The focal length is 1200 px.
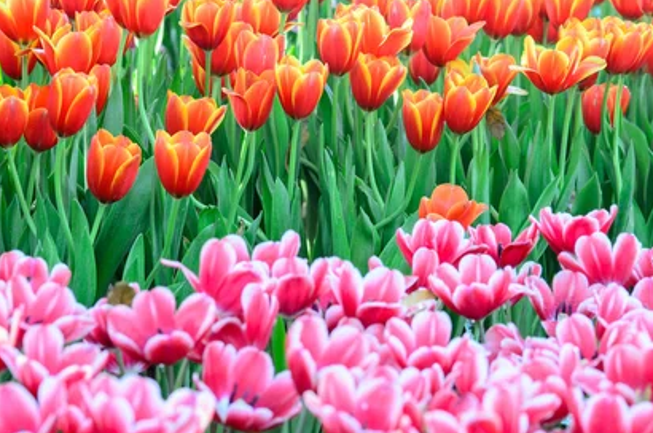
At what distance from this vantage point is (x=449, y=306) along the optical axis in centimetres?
152

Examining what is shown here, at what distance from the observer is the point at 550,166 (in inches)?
101

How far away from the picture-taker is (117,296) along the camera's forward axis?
4.62ft

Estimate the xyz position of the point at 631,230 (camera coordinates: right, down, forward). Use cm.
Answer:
(61, 3, 242)

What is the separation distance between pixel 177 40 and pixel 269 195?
5.74 feet

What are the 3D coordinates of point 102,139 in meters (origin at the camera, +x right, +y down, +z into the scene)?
(-0.37, -0.13, 1.97)

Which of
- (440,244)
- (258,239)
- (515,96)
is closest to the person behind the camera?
(440,244)

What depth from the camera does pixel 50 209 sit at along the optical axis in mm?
2165

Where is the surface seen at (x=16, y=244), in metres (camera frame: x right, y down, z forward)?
(-0.55, 0.05, 2.14)

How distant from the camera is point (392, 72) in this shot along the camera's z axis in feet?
7.76

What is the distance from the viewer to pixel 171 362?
1.29m

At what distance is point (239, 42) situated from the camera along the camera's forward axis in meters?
2.46

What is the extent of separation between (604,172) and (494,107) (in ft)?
1.02

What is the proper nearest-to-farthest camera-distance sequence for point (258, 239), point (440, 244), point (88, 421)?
1. point (88, 421)
2. point (440, 244)
3. point (258, 239)

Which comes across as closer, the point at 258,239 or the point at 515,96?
the point at 258,239

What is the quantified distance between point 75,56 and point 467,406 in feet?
4.28

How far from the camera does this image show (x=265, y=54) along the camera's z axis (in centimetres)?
242

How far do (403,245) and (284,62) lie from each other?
2.36 feet

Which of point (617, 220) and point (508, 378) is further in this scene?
point (617, 220)

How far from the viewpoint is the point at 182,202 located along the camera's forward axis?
2235mm

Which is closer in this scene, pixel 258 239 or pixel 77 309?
pixel 77 309

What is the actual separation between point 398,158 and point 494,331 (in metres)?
1.25

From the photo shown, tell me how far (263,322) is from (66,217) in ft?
2.93
